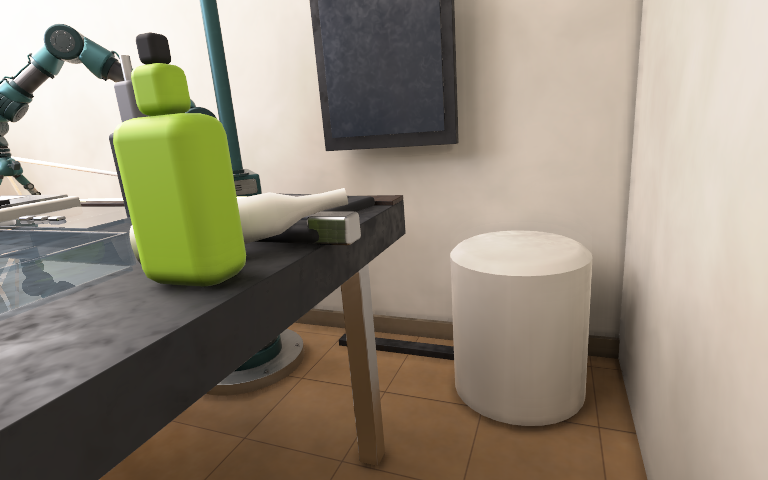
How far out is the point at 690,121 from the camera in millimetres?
841

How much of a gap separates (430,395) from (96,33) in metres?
2.364

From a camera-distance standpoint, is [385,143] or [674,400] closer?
[674,400]

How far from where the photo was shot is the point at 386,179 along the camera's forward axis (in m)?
1.839

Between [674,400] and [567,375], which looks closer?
[674,400]

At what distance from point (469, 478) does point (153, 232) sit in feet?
3.424

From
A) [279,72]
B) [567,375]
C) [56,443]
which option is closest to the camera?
[56,443]

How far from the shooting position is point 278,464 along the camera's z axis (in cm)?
127.4

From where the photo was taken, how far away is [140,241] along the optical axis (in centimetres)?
56.0

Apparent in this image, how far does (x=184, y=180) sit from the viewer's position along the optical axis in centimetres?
51.3

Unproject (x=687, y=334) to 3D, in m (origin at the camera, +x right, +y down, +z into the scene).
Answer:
(0.575, 0.179, 0.823)

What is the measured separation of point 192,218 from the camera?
1.722ft

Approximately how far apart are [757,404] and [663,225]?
1.911 ft

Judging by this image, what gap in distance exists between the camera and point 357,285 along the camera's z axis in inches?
43.20

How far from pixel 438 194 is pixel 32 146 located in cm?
250.0

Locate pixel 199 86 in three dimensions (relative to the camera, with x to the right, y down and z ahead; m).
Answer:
(-0.873, -0.727, 2.055)

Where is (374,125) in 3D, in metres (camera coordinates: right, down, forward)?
(-0.036, -0.438, 1.661)

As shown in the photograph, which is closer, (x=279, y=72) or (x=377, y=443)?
(x=377, y=443)

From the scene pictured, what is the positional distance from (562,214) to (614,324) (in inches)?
18.59

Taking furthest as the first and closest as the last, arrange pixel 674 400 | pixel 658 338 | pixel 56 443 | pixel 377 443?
pixel 377 443
pixel 658 338
pixel 674 400
pixel 56 443

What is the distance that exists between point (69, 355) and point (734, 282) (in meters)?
0.822

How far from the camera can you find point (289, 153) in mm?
1976

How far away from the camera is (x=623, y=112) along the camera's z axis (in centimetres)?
146.6
